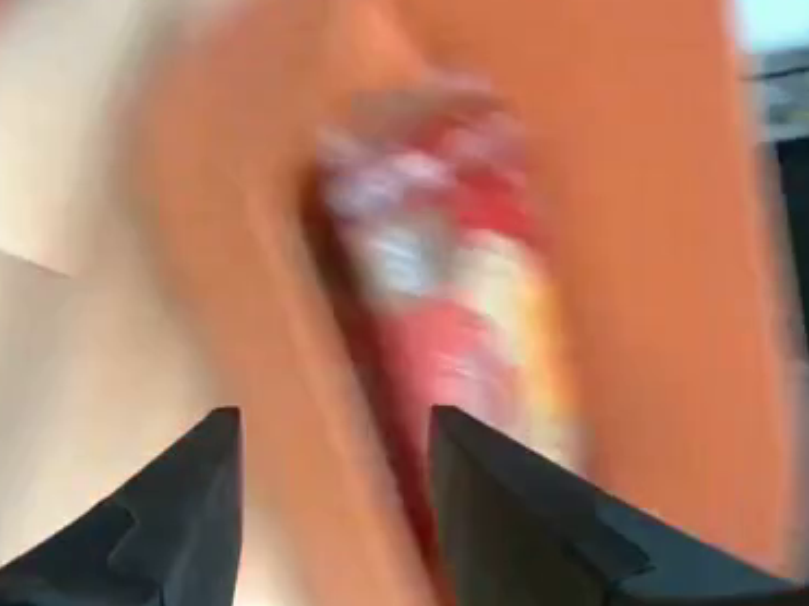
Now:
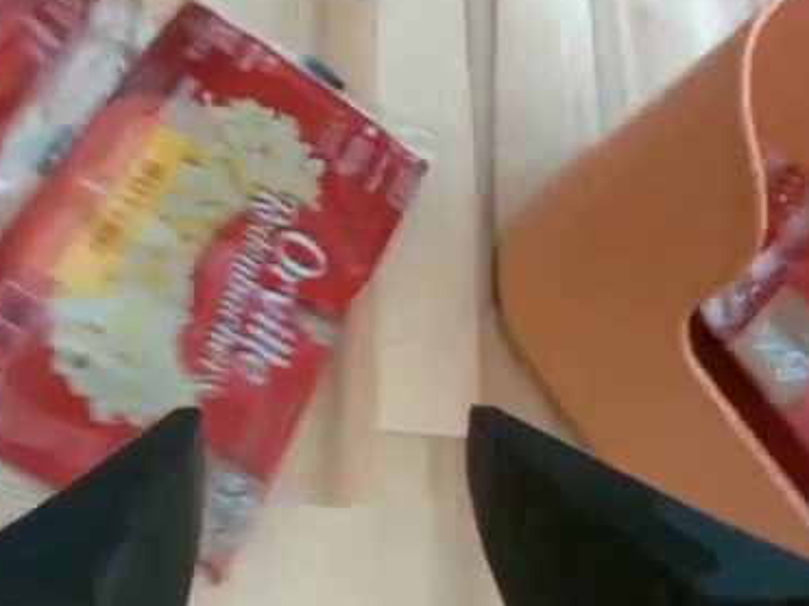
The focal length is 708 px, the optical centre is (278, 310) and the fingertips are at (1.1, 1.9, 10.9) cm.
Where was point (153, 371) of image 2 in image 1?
out of view
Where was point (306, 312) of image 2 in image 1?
out of view
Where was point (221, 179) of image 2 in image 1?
out of view
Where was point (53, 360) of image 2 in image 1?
out of view
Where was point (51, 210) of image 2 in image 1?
out of view
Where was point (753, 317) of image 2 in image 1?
[382, 215]
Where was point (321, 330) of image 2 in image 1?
out of view
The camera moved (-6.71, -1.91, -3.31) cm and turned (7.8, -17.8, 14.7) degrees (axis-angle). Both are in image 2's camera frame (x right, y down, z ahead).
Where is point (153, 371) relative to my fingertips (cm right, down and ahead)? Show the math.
Same point in image 1: out of view, so can't triangulate
Depth by eye: about 20.8 cm
Right of the camera = (x - centre x) * depth / focal length = (153 - 278) * 20.8 / 708 = -3.7 cm
Down from the camera = (y - centre y) * depth / focal length = (371 - 310) * 20.8 / 708 = 1.8 cm
Offset = (right, down, depth) - fingertips = (-3.7, 1.8, 20.8) - (1.1, 1.9, 10.9) = (-4.8, -0.1, 9.9) cm
Would the fingertips close on that exact spot? no
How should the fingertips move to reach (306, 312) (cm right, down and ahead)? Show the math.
Same point in image 1: out of view, so can't triangulate
Depth by eye: about 22.8 cm
Right of the camera = (x - centre x) * depth / focal length = (306 - 278) * 22.8 / 708 = 0.9 cm
Down from the camera = (y - centre y) * depth / focal length = (312 - 310) * 22.8 / 708 = 0.1 cm
Offset = (right, down, depth) - fingertips = (0.9, 0.1, 22.8) - (1.1, 1.9, 10.9) = (-0.2, -1.8, 11.9) cm
Would the fingertips close on that exact spot? no
